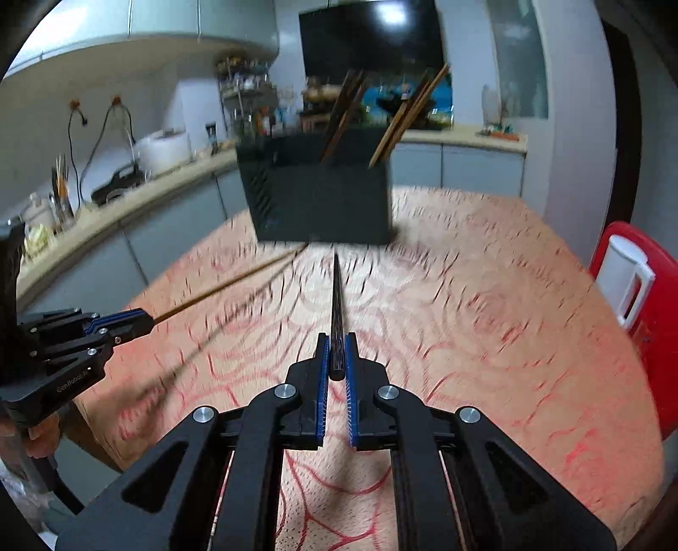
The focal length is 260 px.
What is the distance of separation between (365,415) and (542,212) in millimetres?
1016

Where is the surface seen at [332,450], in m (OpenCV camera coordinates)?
(-0.003, 0.110, 0.140)

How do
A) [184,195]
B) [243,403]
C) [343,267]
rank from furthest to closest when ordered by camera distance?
[184,195] → [343,267] → [243,403]

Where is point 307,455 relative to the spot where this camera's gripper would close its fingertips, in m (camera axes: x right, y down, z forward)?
(-0.020, 0.077, 0.009)

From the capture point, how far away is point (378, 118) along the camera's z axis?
4.628 feet

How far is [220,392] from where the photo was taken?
0.598 ft

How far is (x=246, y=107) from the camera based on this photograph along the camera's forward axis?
1.244 meters

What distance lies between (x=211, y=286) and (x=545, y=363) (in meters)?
0.381

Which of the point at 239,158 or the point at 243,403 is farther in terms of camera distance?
the point at 239,158

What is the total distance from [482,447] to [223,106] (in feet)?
5.663

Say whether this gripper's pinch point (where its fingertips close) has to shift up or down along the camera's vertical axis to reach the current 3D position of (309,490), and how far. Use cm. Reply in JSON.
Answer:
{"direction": "down", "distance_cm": 9.1}

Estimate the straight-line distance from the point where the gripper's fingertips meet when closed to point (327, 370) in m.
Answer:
0.033

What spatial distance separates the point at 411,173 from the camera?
3.460 feet

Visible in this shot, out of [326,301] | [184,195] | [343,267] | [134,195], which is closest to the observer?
[326,301]

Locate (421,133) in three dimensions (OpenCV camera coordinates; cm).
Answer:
(36.2, -61.2, 94.4)

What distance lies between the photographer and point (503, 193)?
0.943m

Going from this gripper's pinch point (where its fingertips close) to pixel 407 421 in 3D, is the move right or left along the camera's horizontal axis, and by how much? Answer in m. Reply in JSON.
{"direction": "right", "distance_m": 0.019}

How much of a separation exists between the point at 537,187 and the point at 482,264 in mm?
805

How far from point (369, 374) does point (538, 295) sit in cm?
25.4

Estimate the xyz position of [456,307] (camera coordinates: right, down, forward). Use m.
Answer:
(0.117, 0.028, 0.235)

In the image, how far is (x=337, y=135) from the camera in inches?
10.53

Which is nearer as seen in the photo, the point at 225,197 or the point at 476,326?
the point at 476,326

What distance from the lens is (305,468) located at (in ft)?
0.428

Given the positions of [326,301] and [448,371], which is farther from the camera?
[326,301]

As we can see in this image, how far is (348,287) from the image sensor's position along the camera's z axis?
0.924ft

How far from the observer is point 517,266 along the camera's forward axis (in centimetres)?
27.6

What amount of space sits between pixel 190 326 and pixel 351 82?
318 millimetres
